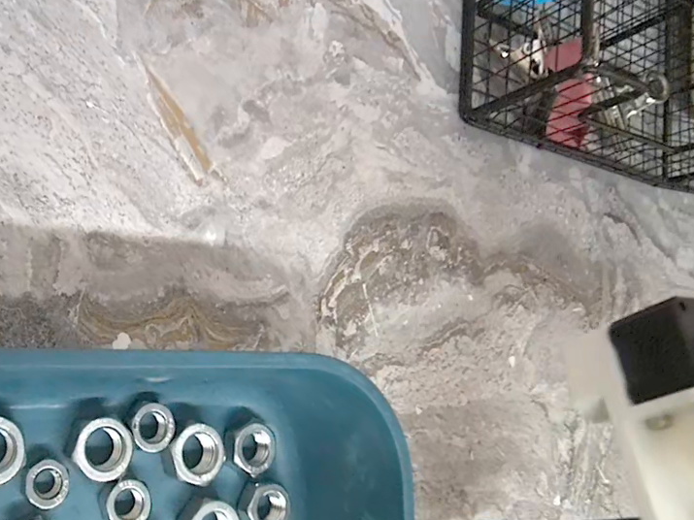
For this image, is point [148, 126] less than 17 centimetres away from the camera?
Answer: nope
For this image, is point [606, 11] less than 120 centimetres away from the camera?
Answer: yep
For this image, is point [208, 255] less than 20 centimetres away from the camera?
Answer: nope
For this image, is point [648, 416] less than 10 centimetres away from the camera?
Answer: nope
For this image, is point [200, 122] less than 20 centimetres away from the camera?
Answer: nope
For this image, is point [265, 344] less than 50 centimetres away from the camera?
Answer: yep
